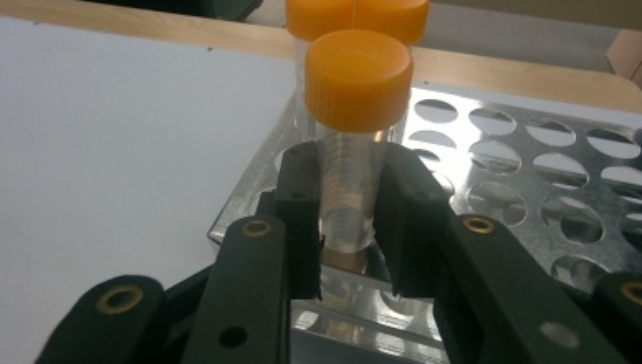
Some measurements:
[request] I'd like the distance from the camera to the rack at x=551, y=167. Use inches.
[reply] 5.2 in
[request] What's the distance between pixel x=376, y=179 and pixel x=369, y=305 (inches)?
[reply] 1.6 in
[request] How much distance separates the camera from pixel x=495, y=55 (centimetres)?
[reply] 173.2 cm
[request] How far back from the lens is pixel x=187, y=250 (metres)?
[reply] 0.192 m
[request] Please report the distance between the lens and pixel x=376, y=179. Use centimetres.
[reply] 8.1 cm
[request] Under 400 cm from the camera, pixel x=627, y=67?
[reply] yes
